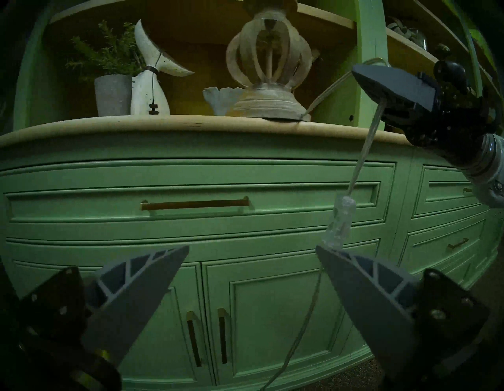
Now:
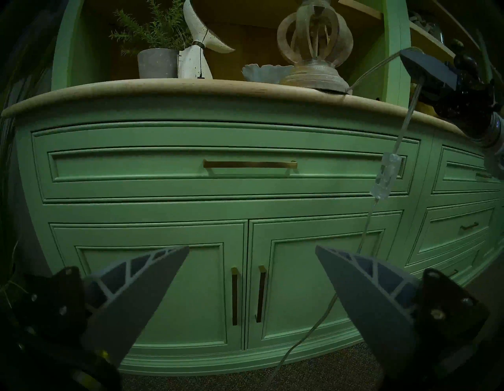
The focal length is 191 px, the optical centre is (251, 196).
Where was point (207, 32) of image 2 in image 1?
[160, 55]
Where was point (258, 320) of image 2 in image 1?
[224, 361]
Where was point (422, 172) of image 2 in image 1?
[400, 197]
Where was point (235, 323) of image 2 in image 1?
[199, 365]
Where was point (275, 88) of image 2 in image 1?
[214, 121]
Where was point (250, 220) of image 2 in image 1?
[202, 262]
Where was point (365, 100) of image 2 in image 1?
[324, 125]
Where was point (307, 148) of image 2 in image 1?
[260, 182]
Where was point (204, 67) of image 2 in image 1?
[157, 93]
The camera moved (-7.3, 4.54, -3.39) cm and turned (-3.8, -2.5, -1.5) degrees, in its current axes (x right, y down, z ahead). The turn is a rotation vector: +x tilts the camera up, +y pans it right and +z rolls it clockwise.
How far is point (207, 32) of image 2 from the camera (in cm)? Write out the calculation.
Match in image 1: (160, 55)
Lens distortion: too large to triangulate
Estimated depth ≈ 39.1 cm
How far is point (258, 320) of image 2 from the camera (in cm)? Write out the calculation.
Match in image 1: (224, 361)
Lens distortion: too large to triangulate
Estimated depth ≈ 44.9 cm
